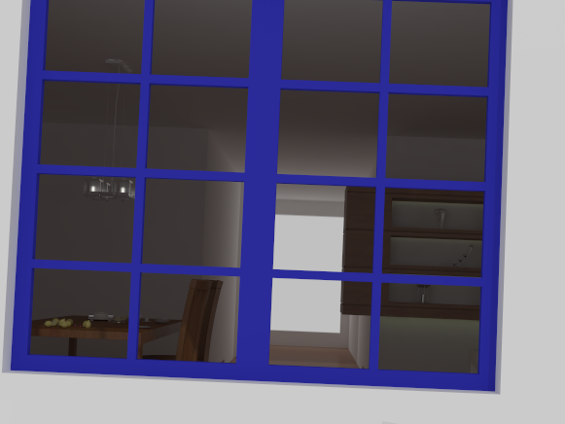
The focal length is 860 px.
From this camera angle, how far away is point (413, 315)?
769 cm

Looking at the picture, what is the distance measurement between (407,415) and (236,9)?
257 centimetres

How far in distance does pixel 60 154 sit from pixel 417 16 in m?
4.69

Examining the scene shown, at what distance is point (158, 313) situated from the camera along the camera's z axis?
8141 mm

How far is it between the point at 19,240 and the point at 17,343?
0.36 m

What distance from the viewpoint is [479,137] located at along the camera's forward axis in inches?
318

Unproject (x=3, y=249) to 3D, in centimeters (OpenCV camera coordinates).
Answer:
(-96, 13, 298)

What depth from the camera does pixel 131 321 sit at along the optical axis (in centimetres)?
303

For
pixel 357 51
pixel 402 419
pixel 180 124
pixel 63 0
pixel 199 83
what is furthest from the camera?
pixel 180 124

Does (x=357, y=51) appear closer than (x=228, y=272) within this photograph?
No

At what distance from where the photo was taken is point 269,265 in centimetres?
303

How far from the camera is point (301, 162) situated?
33.7 feet

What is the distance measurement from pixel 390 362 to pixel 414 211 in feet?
4.70

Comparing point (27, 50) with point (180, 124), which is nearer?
point (27, 50)

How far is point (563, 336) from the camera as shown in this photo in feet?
9.48

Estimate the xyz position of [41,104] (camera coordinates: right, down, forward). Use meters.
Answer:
(-0.86, -0.38, 3.11)

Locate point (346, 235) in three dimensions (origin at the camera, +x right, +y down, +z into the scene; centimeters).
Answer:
(58, 22, 777)

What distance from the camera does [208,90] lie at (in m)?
6.63

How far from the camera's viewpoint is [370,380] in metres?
2.98

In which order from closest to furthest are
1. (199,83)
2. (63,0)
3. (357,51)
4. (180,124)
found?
1. (199,83)
2. (63,0)
3. (357,51)
4. (180,124)

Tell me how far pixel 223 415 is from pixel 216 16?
256 centimetres

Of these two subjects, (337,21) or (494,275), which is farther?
(337,21)

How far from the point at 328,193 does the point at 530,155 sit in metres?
10.5
